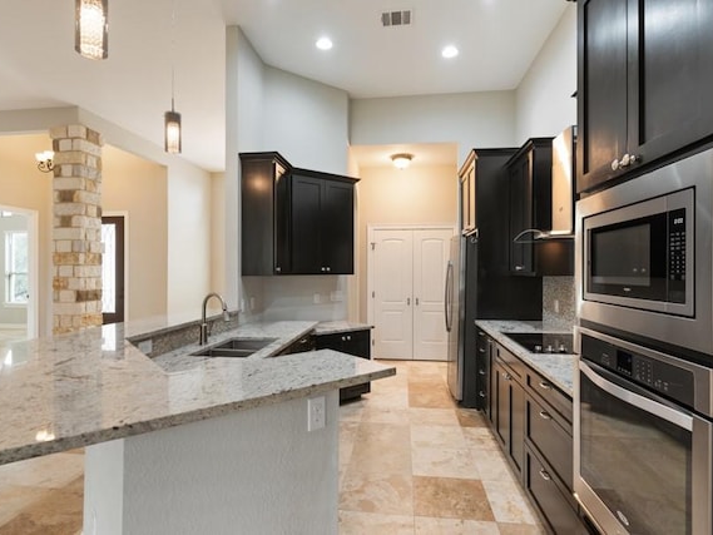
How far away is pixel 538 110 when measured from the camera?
14.1 ft

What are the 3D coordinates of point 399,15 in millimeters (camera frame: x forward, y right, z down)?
(3630, 365, -2178)

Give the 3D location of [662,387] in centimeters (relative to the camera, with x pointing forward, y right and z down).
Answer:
(110, 78, 31)

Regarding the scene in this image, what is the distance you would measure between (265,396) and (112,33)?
13.4ft

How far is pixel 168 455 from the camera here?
3.76 ft

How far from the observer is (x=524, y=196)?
3550mm

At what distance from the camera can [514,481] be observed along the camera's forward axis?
2836 mm

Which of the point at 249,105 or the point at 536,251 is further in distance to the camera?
the point at 249,105

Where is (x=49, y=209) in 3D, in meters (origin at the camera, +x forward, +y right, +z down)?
(7.04, -5.31, -1.00)

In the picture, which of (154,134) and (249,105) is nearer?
(249,105)

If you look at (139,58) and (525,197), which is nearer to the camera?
(525,197)

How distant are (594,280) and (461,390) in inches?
121

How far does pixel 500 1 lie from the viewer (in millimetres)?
3493

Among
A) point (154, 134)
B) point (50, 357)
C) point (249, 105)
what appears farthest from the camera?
point (154, 134)

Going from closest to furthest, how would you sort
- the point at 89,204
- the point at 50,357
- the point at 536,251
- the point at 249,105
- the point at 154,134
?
the point at 50,357 → the point at 536,251 → the point at 249,105 → the point at 89,204 → the point at 154,134

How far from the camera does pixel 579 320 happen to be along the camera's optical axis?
5.10 ft

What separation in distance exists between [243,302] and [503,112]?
3858 millimetres

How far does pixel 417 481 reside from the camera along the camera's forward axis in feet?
9.20

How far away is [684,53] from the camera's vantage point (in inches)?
40.5

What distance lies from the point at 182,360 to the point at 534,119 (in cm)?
408

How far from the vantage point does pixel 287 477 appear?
1.36 meters

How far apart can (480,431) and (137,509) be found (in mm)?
3193

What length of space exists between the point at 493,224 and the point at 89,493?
3.74 metres
